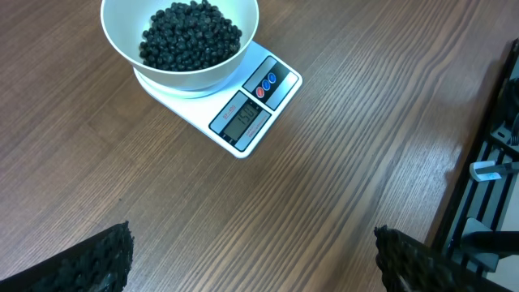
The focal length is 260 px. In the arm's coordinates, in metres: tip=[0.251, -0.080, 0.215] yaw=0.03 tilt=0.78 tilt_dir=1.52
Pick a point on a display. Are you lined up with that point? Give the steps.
Display: pixel (244, 118)
Going straight down, the gripper lands at: (243, 236)
Offset right in the image ≈ -0.004 m
Offset up in the image ≈ 0.144 m
Image right, in the arm's axes = (cos(yaw), sin(yaw)) = (cos(0.03), sin(0.03)) = (1.000, 0.030)
Image up, in the arm's axes = (-sin(yaw), cos(yaw)) = (-0.030, 1.000)
Move = offset right × image right + offset up × image up = -0.004 × (1.000, 0.030) + 0.144 × (-0.030, 1.000) = (-0.008, 0.144) m
Target = tip + move = (0.251, -0.080) + (-0.008, 0.144) = (0.243, 0.064) m
Length of the move = √((-0.008)² + 0.144²) = 0.144 m
Lined up (within 0.02 m)? 0.144 ≥ 0.02, so no
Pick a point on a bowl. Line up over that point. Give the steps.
Bowl: pixel (126, 15)
Going straight down, the gripper lands at: (243, 236)
Offset right in the image ≈ -0.146 m
Offset up in the image ≈ 0.245 m
Image right, in the arm's axes = (cos(yaw), sin(yaw)) = (cos(0.03), sin(0.03)) = (1.000, 0.030)
Image up, in the arm's axes = (-sin(yaw), cos(yaw)) = (-0.030, 1.000)
Move = offset right × image right + offset up × image up = -0.146 × (1.000, 0.030) + 0.245 × (-0.030, 1.000) = (-0.153, 0.241) m
Target = tip + move = (0.251, -0.080) + (-0.153, 0.241) = (0.098, 0.161) m
Length of the move = √((-0.153)² + 0.241²) = 0.285 m
Lined up before the move (within 0.02 m)? 0.285 ≥ 0.02, so no
